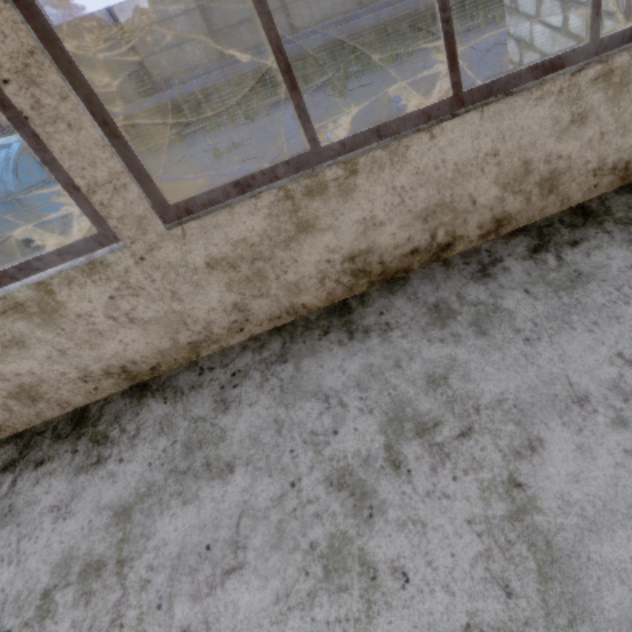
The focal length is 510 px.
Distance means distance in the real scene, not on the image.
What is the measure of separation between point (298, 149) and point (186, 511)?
45.6 feet

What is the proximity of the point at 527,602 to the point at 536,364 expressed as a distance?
0.97 meters

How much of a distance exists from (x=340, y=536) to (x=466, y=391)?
0.81 meters

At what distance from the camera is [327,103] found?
16670 millimetres

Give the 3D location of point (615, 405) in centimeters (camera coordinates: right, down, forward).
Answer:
(122, 36, 195)

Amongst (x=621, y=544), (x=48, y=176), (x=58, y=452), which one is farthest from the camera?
(x=48, y=176)

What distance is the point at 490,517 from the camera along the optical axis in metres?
1.86

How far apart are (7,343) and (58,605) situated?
1.21m

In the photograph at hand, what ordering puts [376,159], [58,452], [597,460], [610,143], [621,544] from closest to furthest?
[621,544] → [597,460] → [376,159] → [610,143] → [58,452]

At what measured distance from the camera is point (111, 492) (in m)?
2.60

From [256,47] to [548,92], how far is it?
67.6ft

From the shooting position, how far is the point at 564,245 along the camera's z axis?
2619mm

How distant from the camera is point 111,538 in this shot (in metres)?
2.43

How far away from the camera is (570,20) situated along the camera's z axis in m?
3.59

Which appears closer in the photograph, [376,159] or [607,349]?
[607,349]

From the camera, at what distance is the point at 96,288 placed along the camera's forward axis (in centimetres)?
261

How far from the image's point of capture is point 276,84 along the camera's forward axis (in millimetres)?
18821

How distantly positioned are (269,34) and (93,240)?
1205 mm

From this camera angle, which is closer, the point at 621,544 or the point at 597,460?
the point at 621,544

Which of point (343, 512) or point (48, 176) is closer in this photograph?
point (343, 512)

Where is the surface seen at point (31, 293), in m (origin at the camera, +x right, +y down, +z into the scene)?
(-1.28, -0.11, 2.57)

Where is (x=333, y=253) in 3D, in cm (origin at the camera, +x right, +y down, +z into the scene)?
(11, -34, 272)

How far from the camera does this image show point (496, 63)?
14804 mm
